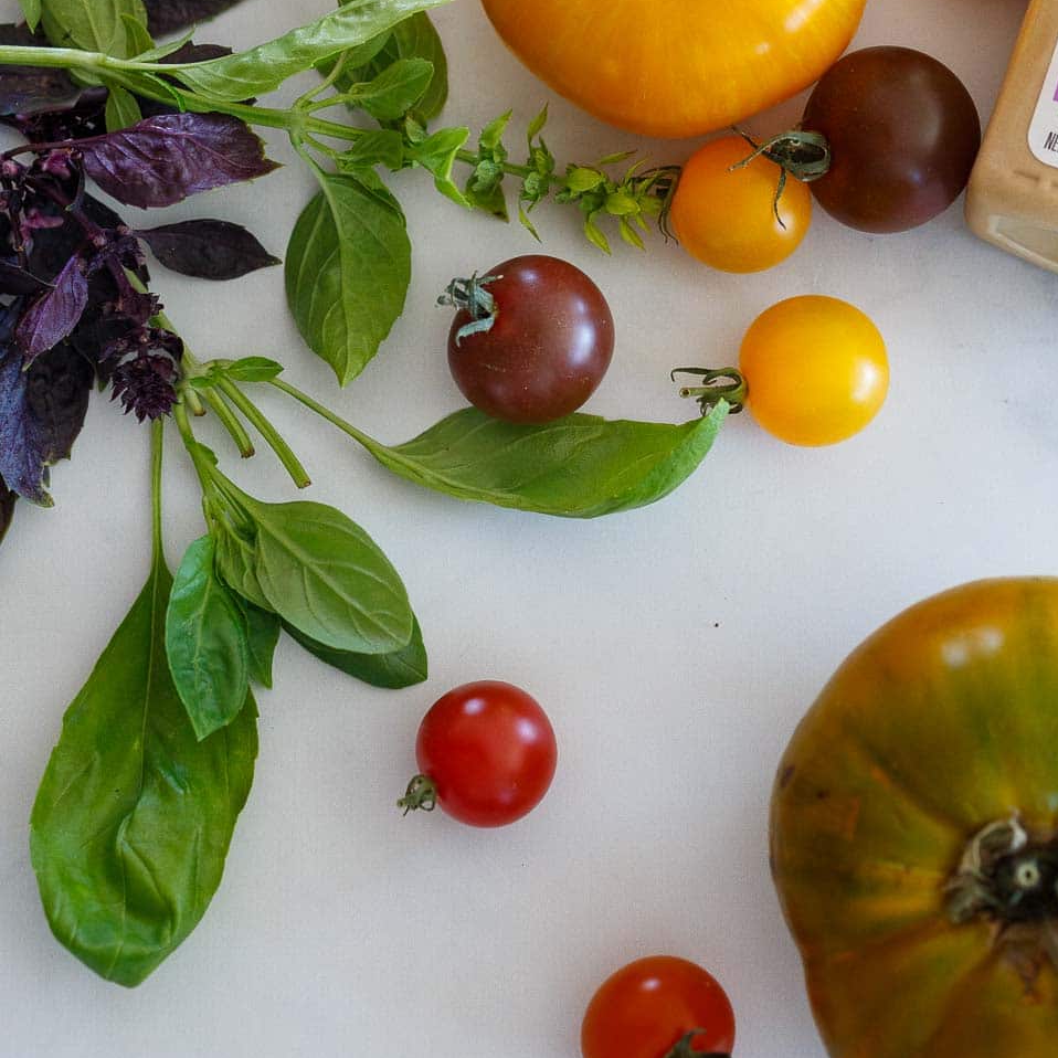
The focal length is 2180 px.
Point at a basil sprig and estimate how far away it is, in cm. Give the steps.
Location: (136, 800)
Edge pixels: (116, 979), (159, 430)
Apparent span = √((159 - 116)² + (979 - 430)²) = 551 px
Physical span ≈ 11.4 cm
Distance = focal length × physical span / apparent span = 2180 × 11.4 / 551 = 45.1 cm
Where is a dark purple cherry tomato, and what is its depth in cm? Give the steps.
Location: (892, 138)
Edge pixels: (889, 229), (895, 49)
Apparent span = √((895 - 889)² + (229 - 49)²) = 180 px
Physical span ≈ 3.8 cm
Distance = focal length × physical span / apparent span = 2180 × 3.8 / 180 = 46.0 cm
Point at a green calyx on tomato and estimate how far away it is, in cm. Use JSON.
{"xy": [1056, 867], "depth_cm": 37.0}
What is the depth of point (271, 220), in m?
0.490
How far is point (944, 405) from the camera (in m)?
0.479
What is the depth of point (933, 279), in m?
0.484
